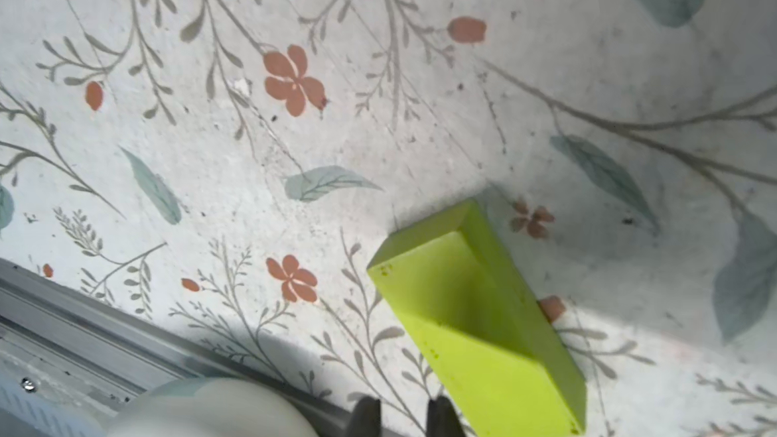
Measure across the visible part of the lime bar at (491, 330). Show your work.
True span ≈ 3.1 cm
Edges: (432, 367), (537, 303)
Span in pixels = √((537 − 432)² + (367 − 303)²) = 123 px
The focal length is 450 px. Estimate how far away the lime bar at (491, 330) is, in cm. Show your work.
Depth = focal length × true span ÷ span in pixels = 450 × 3.1 ÷ 123 = 11.3 cm
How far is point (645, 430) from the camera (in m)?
0.121
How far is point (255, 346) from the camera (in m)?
0.169
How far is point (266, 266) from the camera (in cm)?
15.0
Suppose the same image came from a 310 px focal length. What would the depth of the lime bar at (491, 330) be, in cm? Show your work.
Depth = focal length × true span ÷ span in pixels = 310 × 3.1 ÷ 123 = 7.8 cm
